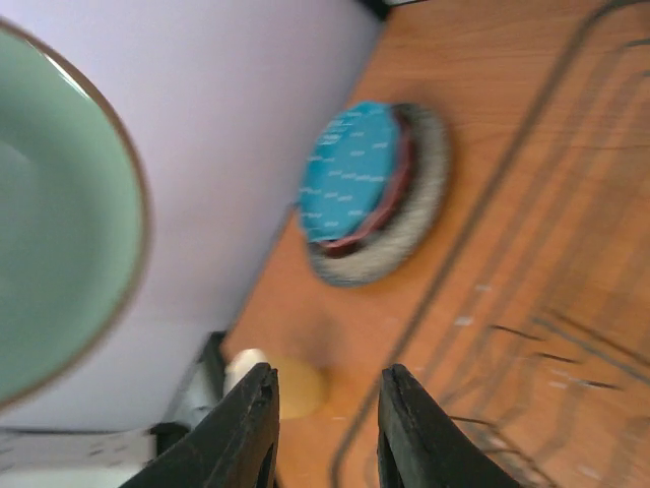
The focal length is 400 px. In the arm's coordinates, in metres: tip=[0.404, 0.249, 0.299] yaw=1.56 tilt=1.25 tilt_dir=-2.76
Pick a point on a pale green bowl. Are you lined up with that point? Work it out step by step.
Pale green bowl: pixel (73, 202)
Spot straight below the gripper: right of the picture
Gap right in the picture ≈ -0.154 m
Gap up in the picture ≈ 0.117 m
Picture right, in the arm's axes = (cos(yaw), sin(yaw)) = (cos(1.56), sin(1.56)) = (0.011, 1.000)
Picture up, in the arm's axes = (-sin(yaw), cos(yaw)) = (-1.000, 0.011)
Move = gap right × picture right + gap up × picture up = -0.154 × (0.011, 1.000) + 0.117 × (-1.000, 0.011) = (-0.119, -0.153) m
Target = tip + move = (0.404, 0.249) + (-0.119, -0.153) = (0.285, 0.096) m
Distance to move = √((-0.119)² + (-0.153)²) = 0.194 m
Lined up (within 0.02 m)? 0.194 ≥ 0.02, so no
